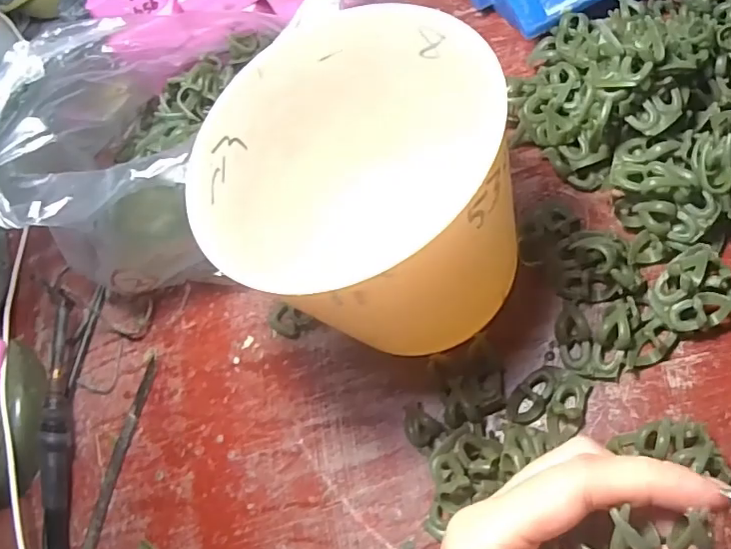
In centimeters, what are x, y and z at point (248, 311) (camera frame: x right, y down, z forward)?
(-6.5, 1.8, 33.7)

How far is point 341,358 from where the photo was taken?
1.008 feet

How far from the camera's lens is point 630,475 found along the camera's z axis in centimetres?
16.3

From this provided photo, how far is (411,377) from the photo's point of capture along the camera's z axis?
290 mm

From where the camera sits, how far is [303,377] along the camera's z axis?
1.021 ft

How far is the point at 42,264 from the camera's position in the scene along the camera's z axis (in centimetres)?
43.0

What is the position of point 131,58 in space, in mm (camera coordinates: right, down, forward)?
(-146, -127, 332)

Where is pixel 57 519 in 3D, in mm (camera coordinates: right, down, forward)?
(-200, 132, 323)

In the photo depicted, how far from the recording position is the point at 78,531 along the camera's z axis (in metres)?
0.333

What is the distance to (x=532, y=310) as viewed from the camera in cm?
28.5

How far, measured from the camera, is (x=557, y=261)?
0.904ft

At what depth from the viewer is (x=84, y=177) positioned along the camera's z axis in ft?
0.880
